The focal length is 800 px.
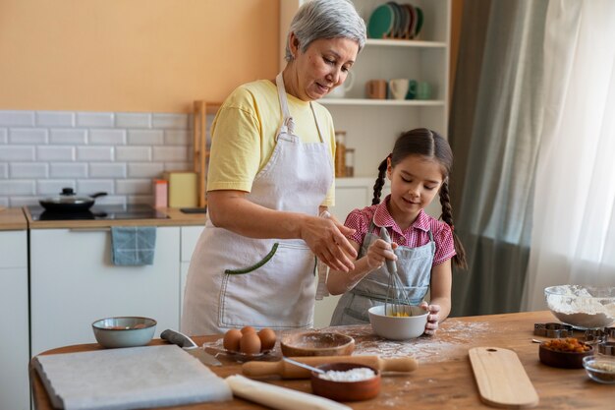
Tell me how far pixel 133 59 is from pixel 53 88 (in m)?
0.46

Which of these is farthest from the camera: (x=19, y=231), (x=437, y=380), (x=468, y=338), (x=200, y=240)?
(x=19, y=231)

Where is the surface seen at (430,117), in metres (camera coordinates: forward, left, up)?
(4.78, -0.74, 0.52)

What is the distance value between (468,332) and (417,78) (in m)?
2.90

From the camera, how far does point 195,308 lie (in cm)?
249

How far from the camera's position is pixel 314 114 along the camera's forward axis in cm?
254

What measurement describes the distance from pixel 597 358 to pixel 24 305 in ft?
8.86

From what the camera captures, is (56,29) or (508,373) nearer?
(508,373)

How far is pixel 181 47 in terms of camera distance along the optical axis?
452 cm

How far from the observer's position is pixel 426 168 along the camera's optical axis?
2.44 m

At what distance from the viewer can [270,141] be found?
2.39 m

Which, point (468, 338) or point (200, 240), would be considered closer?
point (468, 338)

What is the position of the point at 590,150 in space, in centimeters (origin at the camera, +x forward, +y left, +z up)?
(353, -125, 24)

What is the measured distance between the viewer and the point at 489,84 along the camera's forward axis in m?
4.26

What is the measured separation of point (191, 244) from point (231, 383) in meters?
2.36

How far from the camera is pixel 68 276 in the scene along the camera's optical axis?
3787mm

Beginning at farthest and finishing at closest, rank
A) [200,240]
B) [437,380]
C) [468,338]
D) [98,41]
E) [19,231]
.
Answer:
[98,41] → [19,231] → [200,240] → [468,338] → [437,380]

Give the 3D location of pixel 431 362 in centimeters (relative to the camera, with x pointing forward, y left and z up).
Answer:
(191, -30, -38)

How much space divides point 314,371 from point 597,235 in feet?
7.13

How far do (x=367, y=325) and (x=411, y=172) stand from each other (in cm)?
51

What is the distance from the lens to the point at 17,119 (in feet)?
14.1

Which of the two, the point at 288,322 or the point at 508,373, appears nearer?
the point at 508,373

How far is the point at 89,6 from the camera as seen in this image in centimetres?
434
